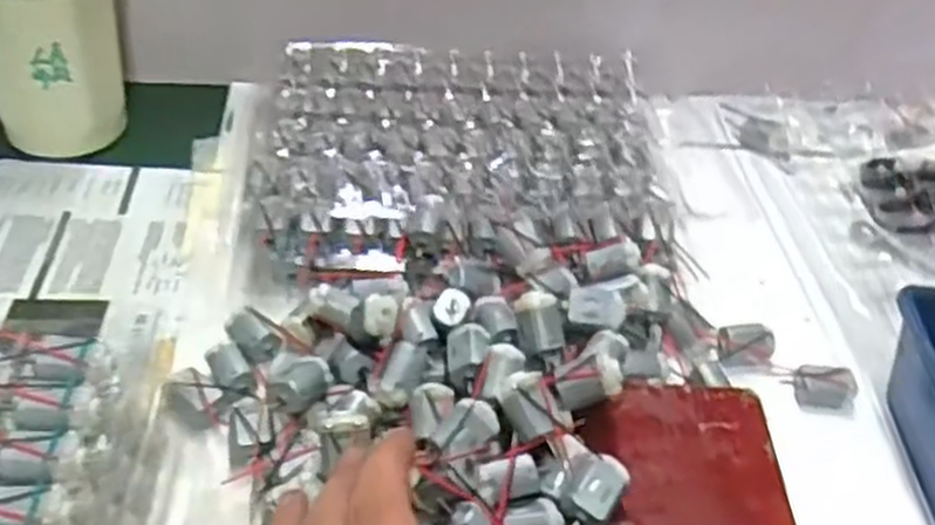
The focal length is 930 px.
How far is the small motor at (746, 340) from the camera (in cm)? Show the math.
Edge pixels: (716, 342), (775, 342)
True size ≈ 2.9 cm
Size in the image = 775 − 716 = 59 px
Depth = focal length × true size / size in the image = 930 × 2.9 / 59 = 45.7 cm
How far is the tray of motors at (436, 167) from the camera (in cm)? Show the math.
Edge pixels: (255, 157), (651, 151)
True size ≈ 23.2 cm
Size in the image = √((651 − 255)² + (157 − 151)²) = 396 px
Depth = focal length × true size / size in the image = 930 × 23.2 / 396 = 54.5 cm
